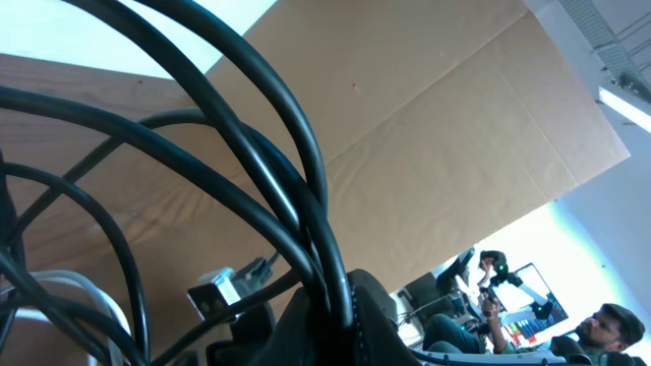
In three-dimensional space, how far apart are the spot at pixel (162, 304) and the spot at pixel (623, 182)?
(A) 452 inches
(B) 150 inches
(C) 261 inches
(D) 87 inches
(B) 150 inches
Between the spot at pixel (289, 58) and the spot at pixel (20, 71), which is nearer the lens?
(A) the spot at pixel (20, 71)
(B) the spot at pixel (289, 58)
(A) the spot at pixel (20, 71)
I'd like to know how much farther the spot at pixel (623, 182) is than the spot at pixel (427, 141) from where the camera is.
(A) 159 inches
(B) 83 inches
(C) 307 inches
(B) 83 inches
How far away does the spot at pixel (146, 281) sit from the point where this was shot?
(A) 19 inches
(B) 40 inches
(A) 19 inches
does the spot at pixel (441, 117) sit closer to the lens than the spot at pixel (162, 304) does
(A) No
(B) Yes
(A) No
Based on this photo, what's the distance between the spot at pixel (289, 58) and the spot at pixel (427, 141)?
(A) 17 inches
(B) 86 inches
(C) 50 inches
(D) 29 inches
(A) 17 inches
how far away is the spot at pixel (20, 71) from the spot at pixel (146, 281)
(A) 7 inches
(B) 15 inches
(B) 15 inches
